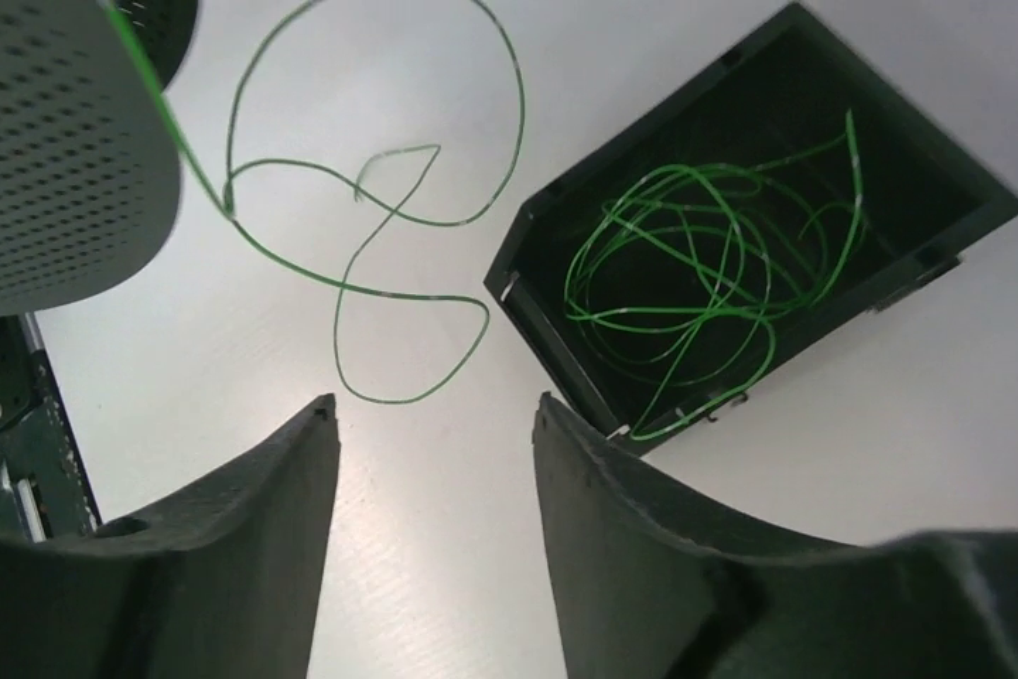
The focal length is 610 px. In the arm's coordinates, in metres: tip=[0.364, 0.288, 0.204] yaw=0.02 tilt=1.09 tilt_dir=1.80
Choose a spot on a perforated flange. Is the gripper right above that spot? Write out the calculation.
Perforated flange: pixel (12, 169)
Going straight down, the gripper lands at: (571, 425)
Offset right in the image ≈ -0.070 m
Offset up in the image ≈ 0.047 m
Image right, in the arm's axes = (cos(yaw), sin(yaw)) = (cos(0.02), sin(0.02)) = (1.000, 0.020)
Image up, in the arm's axes = (-sin(yaw), cos(yaw)) = (-0.020, 1.000)
Move = offset right × image right + offset up × image up = -0.070 × (1.000, 0.020) + 0.047 × (-0.020, 1.000) = (-0.071, 0.046) m
New position = tip + move = (0.364, 0.288) + (-0.071, 0.046) = (0.293, 0.334) m
Distance to move = √((-0.071)² + 0.046²) = 0.085 m
Lined up (within 0.02 m)? 0.085 ≥ 0.02, so no
